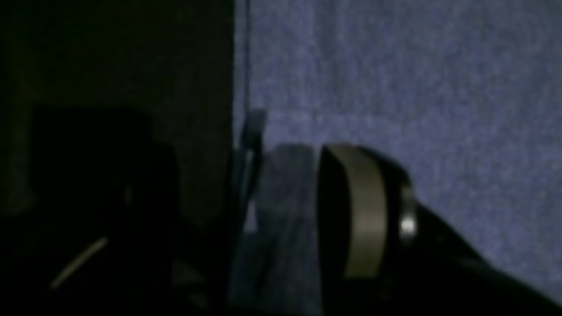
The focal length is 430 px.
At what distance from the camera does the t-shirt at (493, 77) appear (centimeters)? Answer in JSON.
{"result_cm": 15.4}
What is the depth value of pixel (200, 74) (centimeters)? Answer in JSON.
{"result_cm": 15.5}
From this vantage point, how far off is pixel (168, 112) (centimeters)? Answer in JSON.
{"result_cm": 15.2}
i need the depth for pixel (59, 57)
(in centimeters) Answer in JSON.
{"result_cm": 15.3}
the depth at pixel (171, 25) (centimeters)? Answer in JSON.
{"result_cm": 15.8}
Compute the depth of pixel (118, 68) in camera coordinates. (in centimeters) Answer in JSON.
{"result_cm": 15.4}
